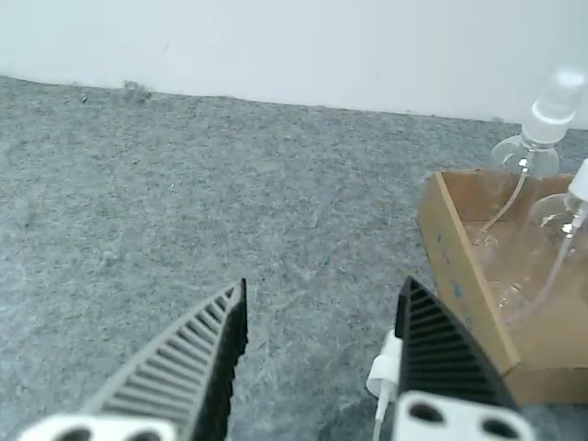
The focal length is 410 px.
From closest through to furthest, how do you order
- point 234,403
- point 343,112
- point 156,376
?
1. point 156,376
2. point 234,403
3. point 343,112

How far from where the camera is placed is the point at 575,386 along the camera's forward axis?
0.670 feet

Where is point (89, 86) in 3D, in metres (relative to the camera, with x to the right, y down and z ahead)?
(-0.196, -0.132, 0.399)

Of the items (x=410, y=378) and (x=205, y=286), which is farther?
(x=205, y=286)

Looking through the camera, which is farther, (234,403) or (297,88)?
(297,88)

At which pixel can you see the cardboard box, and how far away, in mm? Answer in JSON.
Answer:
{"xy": [459, 266], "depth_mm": 234}

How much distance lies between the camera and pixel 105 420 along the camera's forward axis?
0.072 metres

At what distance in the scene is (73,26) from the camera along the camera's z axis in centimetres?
42.7

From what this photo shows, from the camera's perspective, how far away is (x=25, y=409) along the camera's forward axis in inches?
8.24

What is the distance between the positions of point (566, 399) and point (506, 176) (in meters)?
0.126

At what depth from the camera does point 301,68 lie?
414 millimetres

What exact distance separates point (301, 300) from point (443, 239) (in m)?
0.095

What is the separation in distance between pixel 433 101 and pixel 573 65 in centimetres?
12.9

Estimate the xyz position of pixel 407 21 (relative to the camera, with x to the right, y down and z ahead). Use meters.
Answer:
(0.105, -0.186, 0.381)

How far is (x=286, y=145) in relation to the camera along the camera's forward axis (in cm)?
34.8

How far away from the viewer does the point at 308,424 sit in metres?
0.210

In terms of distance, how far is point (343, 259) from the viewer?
275 millimetres

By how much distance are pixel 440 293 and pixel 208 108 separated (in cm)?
25.6
